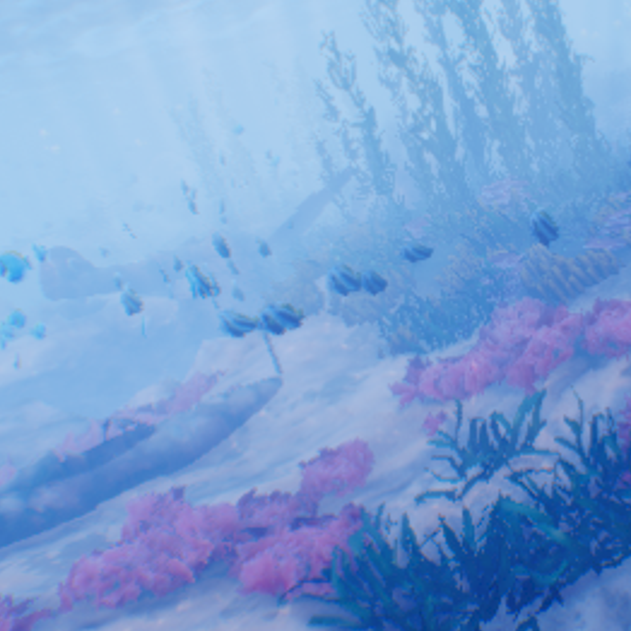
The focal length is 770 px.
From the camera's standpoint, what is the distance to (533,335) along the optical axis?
11109 millimetres

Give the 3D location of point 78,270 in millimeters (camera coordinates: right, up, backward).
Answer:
(-7388, 1669, -27768)

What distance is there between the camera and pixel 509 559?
775cm

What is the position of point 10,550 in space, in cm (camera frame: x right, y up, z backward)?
(-393, -310, -1219)

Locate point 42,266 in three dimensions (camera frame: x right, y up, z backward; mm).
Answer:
(-8243, 1775, -26999)

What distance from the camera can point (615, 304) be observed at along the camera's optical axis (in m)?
10.7

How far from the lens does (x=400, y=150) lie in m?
49.6

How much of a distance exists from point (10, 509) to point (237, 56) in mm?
70463

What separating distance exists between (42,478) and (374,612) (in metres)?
6.79

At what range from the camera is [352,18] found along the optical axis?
74427mm

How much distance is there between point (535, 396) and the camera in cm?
957

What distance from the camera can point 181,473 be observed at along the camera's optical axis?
13908 millimetres

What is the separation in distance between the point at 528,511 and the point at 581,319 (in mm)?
4399

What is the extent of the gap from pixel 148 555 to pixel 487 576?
14.0 ft

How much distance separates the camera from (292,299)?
1986 cm

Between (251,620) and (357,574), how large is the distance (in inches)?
45.8

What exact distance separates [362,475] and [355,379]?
418cm

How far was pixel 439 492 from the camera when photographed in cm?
968
